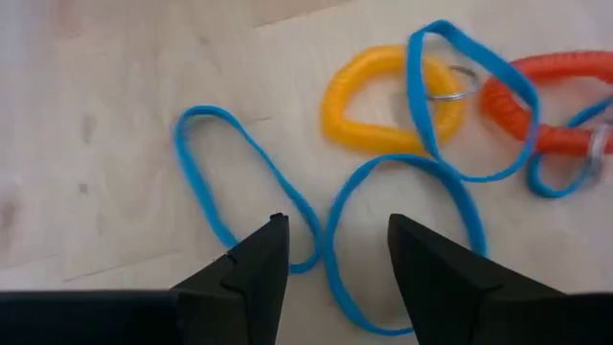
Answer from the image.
Input: I want to know how far point x=448, y=148 is from point x=546, y=46. In inches, please. Return JSON.
Output: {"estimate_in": 2.6}
Input: Tell me the distance from the viewpoint to point x=471, y=183. In inches, please. Return JSON.
Output: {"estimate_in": 4.6}
Input: How much is the distance from point x=370, y=166 to point x=471, y=183 in inches? Return JSON.
Output: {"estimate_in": 1.5}
